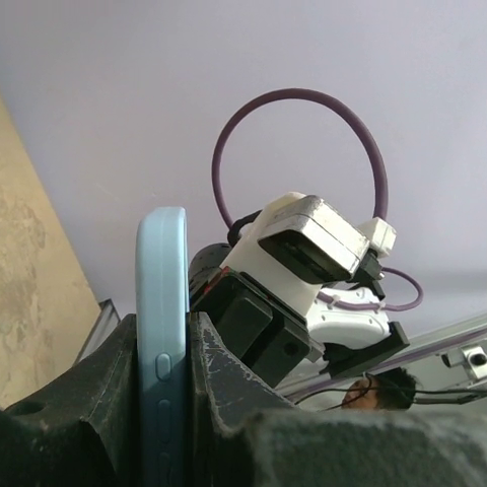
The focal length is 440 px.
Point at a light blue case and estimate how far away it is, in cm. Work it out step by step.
Pixel: (159, 253)
Edge pixels: (137, 347), (186, 346)
Size in the image = √((186 − 137)² + (347 − 346)²) = 49 px
Physical size ≈ 1.1 cm
Distance = focal length × physical size / size in the image = 440 × 1.1 / 49 = 9.9 cm
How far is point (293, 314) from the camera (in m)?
0.24
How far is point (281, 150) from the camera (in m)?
0.76
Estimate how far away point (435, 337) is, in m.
0.84
